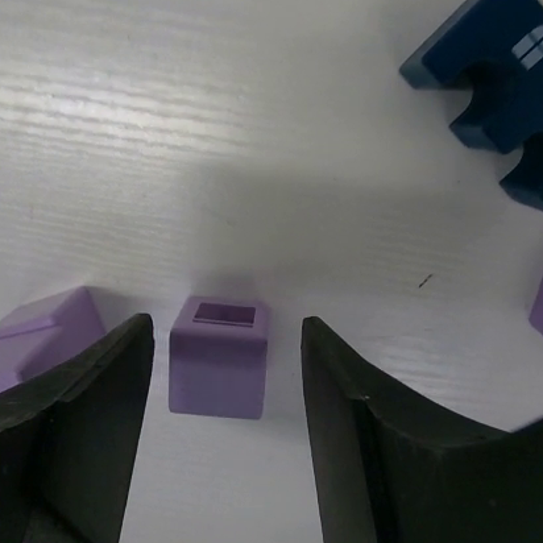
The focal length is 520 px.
1. If a printer prints this photo starting from its bottom edge, which of the dark blue block at pixel (x=542, y=100) or the light purple block at pixel (x=46, y=331) gets printed first?
The light purple block.
2. To get the light purple block at pixel (x=46, y=331) more centred, should the arm rotate the camera a bit left?
Yes.
3. Which side of the dark blue block at pixel (x=542, y=100) is the light purple block at pixel (x=46, y=331) on, right or left?
Left.
4. If the aim is to nudge the dark blue block at pixel (x=542, y=100) so it ends up nearer the small light purple wooden cube at pixel (x=220, y=336), should the gripper contact the dark blue block at pixel (x=542, y=100) on its left or right side from the camera's perspective?
Right.
